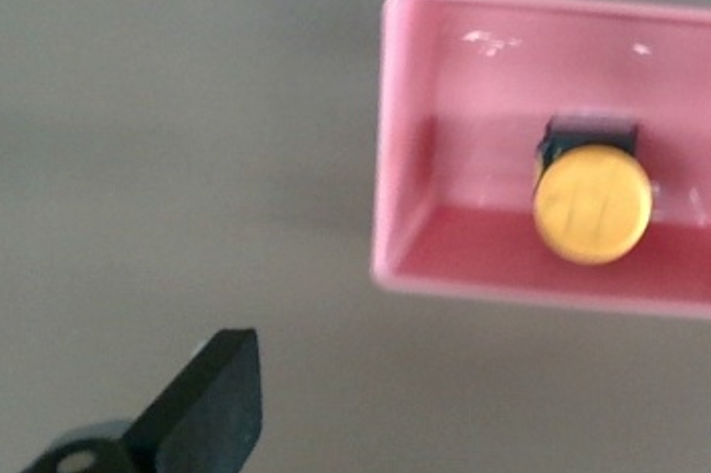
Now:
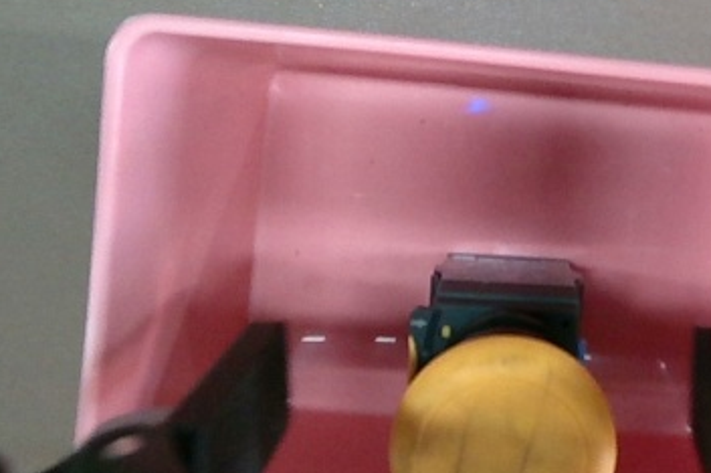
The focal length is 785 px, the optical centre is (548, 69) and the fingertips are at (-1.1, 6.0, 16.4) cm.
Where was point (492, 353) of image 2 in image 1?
[587, 154]
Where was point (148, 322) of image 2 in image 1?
[401, 144]
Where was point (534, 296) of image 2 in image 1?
[607, 134]
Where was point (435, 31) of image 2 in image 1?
out of view
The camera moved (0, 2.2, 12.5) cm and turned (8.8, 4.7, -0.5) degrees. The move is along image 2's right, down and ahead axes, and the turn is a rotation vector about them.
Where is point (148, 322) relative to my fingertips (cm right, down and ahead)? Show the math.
Match in image 1: (401, 144)
Lens distortion: small
Corrected for the turn = (401, 144) rotated by (-8.8, -4.7, 0.5) degrees = (327, 270)
Shift in x = 327 - 148 = 179 px
Pixels from centre = 327 - 548 = -221 px
Depth = (focal length × move right - pixels from centre × move ahead) / shift = (785 × 0 - (-221) × 12.5) / 179 = (0 - (-2762.5)) / 179 = 2762.5 / 179 = 15.4 cm
Right of the camera = (x - centre x) × depth / focal length = (148 - 548) × 15.4 / 785 = -7.8 cm
Down from the camera = (y - centre y) × depth / focal length = (322 - 69) × 15.4 / 785 = 5.0 cm
From the fingertips = (right, down, depth) - fingertips = (-7.8, 5.0, 15.4) - (-1.1, 6.0, 16.4) = (-6.7, -1.0, -1.0) cm
Between the fingers? no
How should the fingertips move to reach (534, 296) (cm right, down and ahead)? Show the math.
Match in image 1: (607, 134)
Lens distortion: small
Corrected for the turn = (607, 134) rotated by (-8.8, -4.7, 0.5) degrees = (542, 258)
Shift in y = 258 - 296 = -38 px
Pixels from centre = 258 - 69 = 189 px
Depth = (focal length × move down - pixels from centre × move ahead) / shift = (785 × 2.2 - 189 × 12.5) / (-38) = (1727 - 2362.5) / (-38) = -635.5 / (-38) = 16.7 cm
Right of the camera = (x - centre x) × depth / focal length = (534 - 548) × 16.7 / 785 = -0.3 cm
Down from the camera = (y - centre y) × depth / focal length = (296 - 69) × 16.7 / 785 = 4.8 cm
From the fingertips = (right, down, depth) - fingertips = (-0.3, 4.8, 16.7) - (-1.1, 6.0, 16.4) = (0.8, -1.2, 0.3) cm
Between the fingers? maybe
